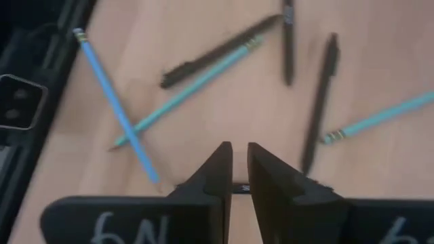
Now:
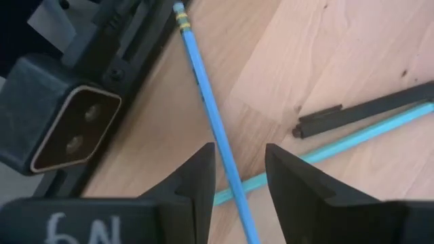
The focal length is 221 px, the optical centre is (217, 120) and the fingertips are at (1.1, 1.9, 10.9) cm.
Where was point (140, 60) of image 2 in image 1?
[59, 66]
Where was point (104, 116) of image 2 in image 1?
[34, 98]
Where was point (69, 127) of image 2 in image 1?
[4, 101]
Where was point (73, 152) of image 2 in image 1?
[12, 118]
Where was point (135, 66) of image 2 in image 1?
[56, 70]
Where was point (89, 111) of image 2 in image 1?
[19, 93]
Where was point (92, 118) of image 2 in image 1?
[22, 98]
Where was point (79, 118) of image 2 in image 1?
[11, 96]
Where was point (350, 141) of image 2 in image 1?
[198, 81]
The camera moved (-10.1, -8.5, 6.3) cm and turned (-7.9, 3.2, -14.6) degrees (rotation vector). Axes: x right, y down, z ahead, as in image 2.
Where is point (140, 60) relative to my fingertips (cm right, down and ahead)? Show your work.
Same point in image 1: (59, 66)
Lens distortion: small
With the camera's turn undone = (59, 66) rotated by (7.9, -3.2, 14.6) degrees = (54, -15)
Shift in x = 54 - 140 = -86 px
Pixels from centre = 54 - 217 = -163 px
Depth = (focal length · move right - pixels from centre · move ahead) / shift = (221 · (-10.1) - (-163) · 6.3) / (-86) = (-2232.1 - (-1026.9)) / (-86) = -1205.2 / (-86) = 14.0 cm
Right of the camera = (x - centre x) · depth / focal length = (140 - 217) · 14.0 / 221 = -4.9 cm
Down from the camera = (y - centre y) · depth / focal length = (60 - 120) · 14.0 / 221 = -3.8 cm
From the fingertips = (right, down, depth) - fingertips = (-4.9, -3.8, 14.0) - (1.1, 1.9, 10.9) = (-6.0, -5.7, 3.1) cm
Is that point where the fingertips would close? no
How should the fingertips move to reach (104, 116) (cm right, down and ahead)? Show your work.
Same point in image 1: (34, 98)
Lens distortion: small
With the camera's turn undone = (34, 98) rotated by (7.9, -3.2, 14.6) degrees = (21, 13)
Shift in y = 13 - 116 = -103 px
Pixels from centre = 13 - 120 = -107 px
Depth = (focal length · move down - pixels from centre · move ahead) / shift = (221 · (-8.5) - (-107) · 6.3) / (-103) = (-1878.5 - (-674.1)) / (-103) = -1204.4 / (-103) = 11.7 cm
Right of the camera = (x - centre x) · depth / focal length = (104 - 217) · 11.7 / 221 = -6.0 cm
Down from the camera = (y - centre y) · depth / focal length = (116 - 120) · 11.7 / 221 = -0.2 cm
From the fingertips = (right, down, depth) - fingertips = (-6.0, -0.2, 11.7) - (1.1, 1.9, 10.9) = (-7.1, -2.1, 0.8) cm
Is that point where the fingertips would close? no
